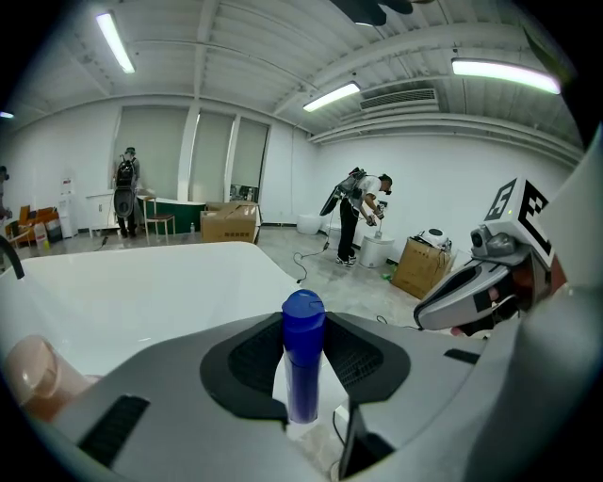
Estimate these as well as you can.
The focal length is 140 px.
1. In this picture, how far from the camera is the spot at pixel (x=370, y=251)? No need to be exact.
roughly 214cm
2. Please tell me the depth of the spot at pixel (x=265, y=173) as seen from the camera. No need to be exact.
roughly 323cm
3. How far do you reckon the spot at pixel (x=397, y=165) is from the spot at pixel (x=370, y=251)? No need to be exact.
roughly 172cm
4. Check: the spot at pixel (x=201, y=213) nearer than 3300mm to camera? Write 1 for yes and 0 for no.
1
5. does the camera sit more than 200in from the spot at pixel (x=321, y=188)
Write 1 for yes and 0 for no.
0
